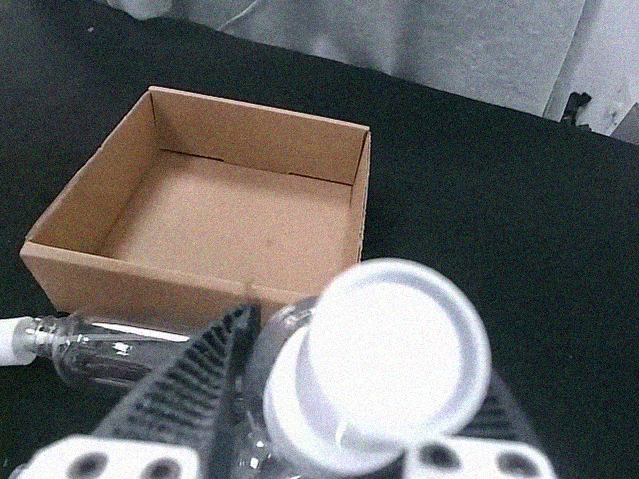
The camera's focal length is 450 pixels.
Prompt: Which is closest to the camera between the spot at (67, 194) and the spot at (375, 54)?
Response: spot at (67, 194)

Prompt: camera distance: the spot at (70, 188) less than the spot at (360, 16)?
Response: yes

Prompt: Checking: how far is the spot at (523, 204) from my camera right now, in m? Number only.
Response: 0.329

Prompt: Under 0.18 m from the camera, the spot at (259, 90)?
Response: no

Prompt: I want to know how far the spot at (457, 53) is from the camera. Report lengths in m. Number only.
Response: 0.415

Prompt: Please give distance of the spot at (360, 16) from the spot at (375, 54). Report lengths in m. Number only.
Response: 0.038

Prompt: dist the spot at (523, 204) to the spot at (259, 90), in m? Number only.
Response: 0.236

